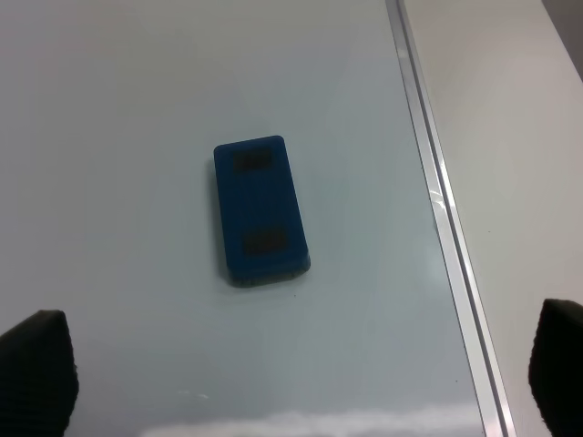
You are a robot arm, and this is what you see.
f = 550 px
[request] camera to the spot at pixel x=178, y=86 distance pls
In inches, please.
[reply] It's about 20.3 inches away.
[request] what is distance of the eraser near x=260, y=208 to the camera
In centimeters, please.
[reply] Roughly 39.8 centimeters from the viewpoint.
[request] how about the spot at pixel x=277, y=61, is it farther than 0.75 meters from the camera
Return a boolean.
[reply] False
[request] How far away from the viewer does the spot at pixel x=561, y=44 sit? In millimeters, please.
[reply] The depth is 548 millimeters.
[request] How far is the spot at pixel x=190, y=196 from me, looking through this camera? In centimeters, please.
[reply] 43.8 centimeters.
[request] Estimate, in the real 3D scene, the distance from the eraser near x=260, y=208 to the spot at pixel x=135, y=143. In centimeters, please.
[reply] Estimated: 14.4 centimeters.
